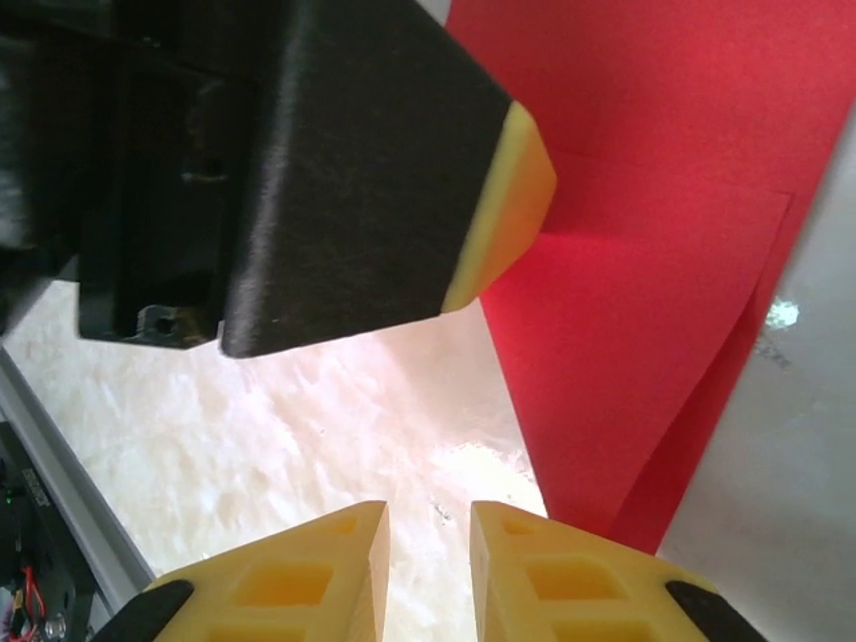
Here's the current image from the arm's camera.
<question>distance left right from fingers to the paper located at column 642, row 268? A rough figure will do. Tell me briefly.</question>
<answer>It comes to 43 millimetres right.</answer>
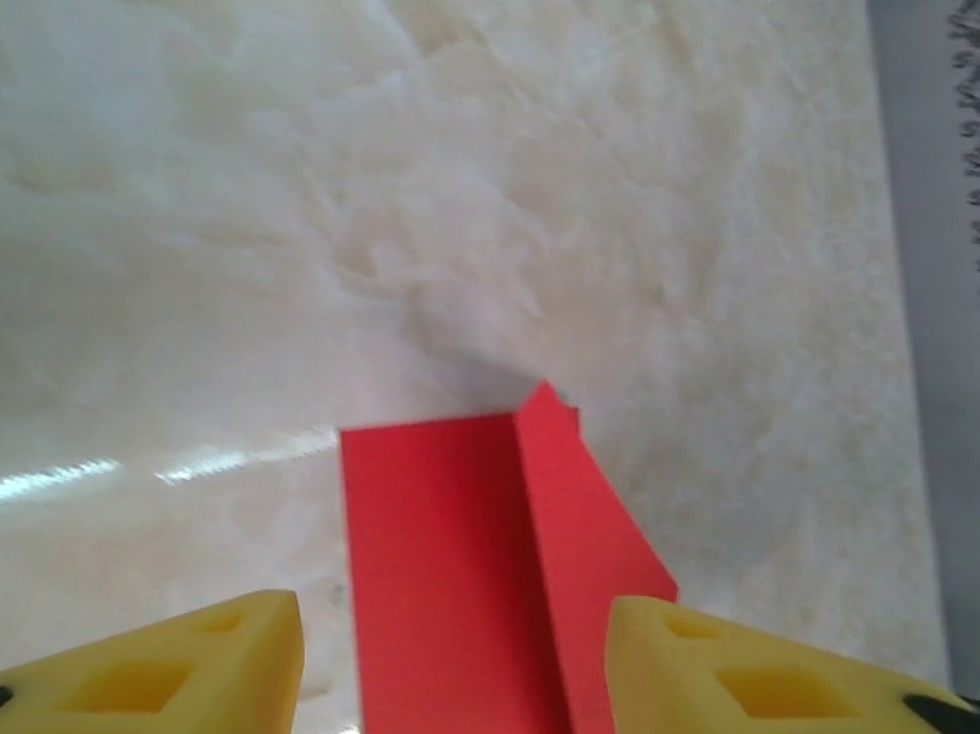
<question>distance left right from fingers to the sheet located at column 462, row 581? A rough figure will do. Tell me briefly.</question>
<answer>It comes to 2 millimetres right.</answer>
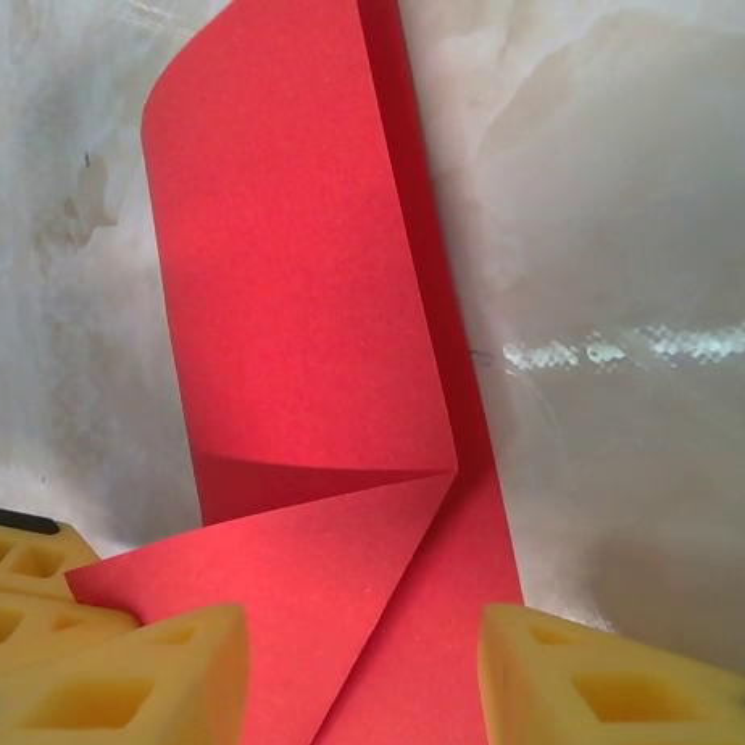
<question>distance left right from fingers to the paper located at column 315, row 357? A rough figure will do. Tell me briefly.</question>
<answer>It comes to 10 millimetres left.</answer>
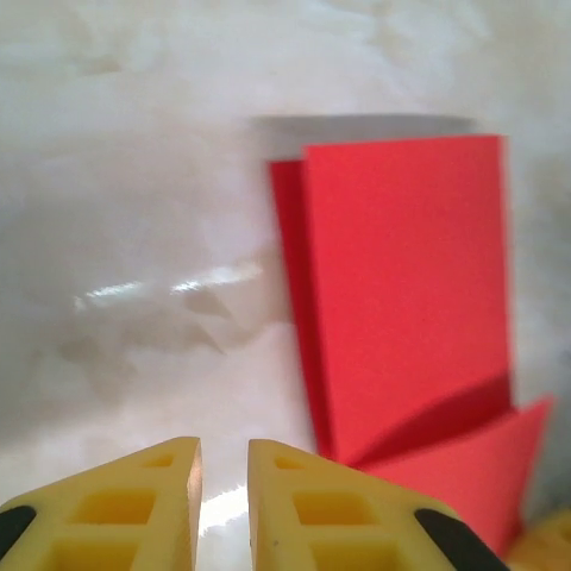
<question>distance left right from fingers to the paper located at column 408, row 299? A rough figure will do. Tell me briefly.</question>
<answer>It comes to 62 millimetres right.</answer>
